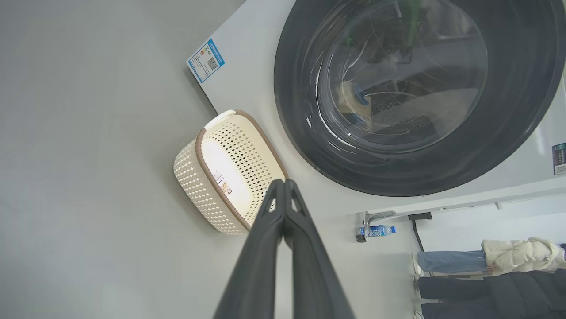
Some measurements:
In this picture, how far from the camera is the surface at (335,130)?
51.8 cm
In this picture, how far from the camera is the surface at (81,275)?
32.0 cm
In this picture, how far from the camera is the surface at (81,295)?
31.1 cm
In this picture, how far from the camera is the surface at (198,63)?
57.4 cm
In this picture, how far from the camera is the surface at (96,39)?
44.7 cm
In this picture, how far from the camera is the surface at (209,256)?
50.4 cm
